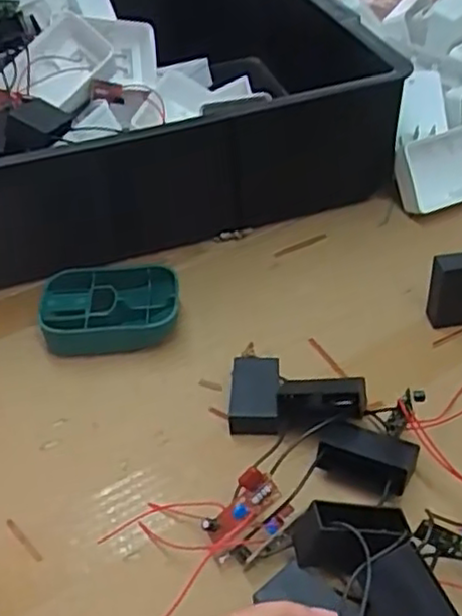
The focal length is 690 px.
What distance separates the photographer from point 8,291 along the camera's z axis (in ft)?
1.69

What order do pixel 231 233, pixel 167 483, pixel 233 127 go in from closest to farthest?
1. pixel 167 483
2. pixel 233 127
3. pixel 231 233

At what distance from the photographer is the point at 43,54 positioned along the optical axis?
541mm

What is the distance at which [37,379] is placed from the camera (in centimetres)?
44.2

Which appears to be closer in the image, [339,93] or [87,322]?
[87,322]

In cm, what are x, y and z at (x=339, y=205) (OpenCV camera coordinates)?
(8.9, -8.3, 57.3)

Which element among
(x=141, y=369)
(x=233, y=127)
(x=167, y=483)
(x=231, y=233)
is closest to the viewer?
(x=167, y=483)

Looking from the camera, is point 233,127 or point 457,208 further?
point 457,208

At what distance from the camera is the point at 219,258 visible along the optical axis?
53.4 centimetres

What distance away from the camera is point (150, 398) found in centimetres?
42.7

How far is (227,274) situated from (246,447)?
0.529ft

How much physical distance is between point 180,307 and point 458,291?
0.593 ft

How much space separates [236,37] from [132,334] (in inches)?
17.00

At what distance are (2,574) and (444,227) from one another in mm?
402

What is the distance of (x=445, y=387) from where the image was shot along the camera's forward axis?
0.42 m

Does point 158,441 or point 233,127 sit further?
point 233,127

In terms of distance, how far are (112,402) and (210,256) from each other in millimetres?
158

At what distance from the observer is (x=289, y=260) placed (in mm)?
530

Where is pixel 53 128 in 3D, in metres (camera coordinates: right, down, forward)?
(-0.125, -0.127, 0.495)

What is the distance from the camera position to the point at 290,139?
20.49 inches

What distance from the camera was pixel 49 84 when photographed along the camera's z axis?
54.3 cm

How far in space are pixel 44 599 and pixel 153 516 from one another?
0.221 ft

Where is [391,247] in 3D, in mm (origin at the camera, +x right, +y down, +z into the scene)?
(123, -46, 537)
